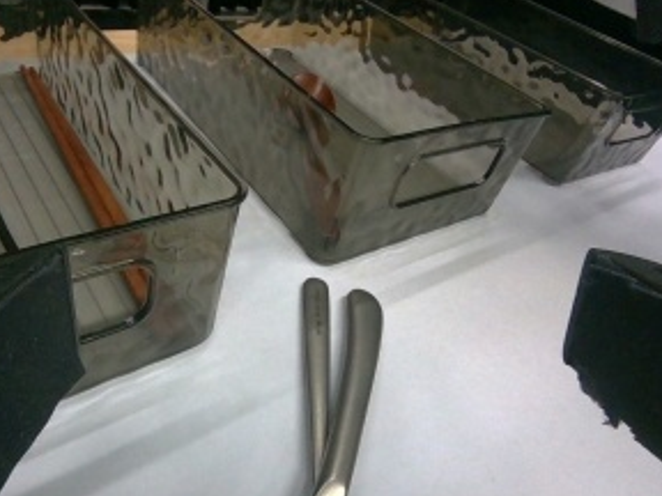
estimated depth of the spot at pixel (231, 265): 9.7 inches
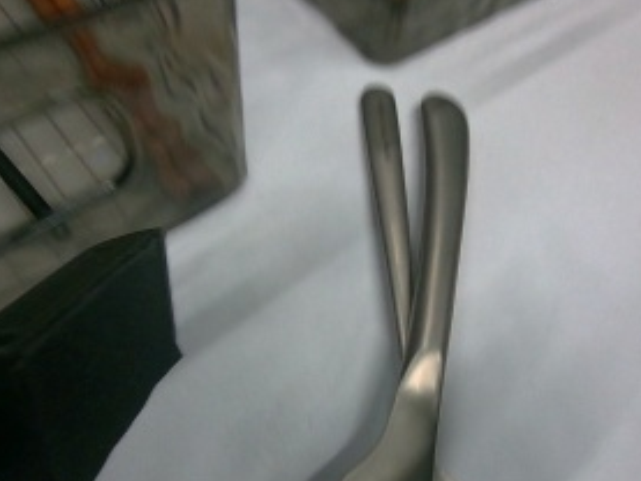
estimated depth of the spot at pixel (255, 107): 7.2 inches
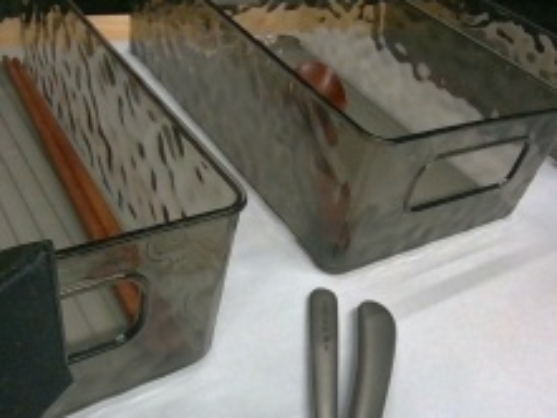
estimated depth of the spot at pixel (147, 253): 6.0 inches
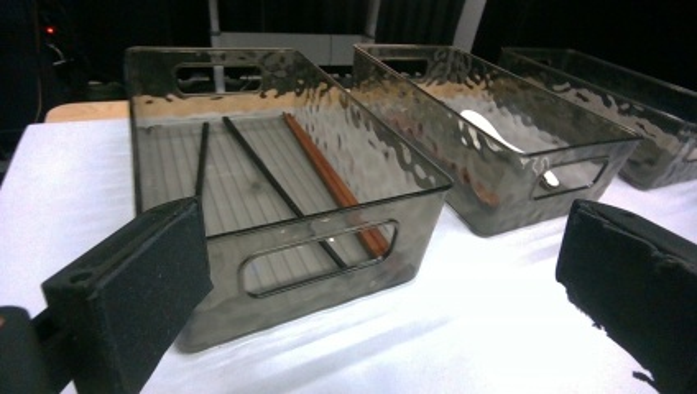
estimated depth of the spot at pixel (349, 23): 81.3 inches
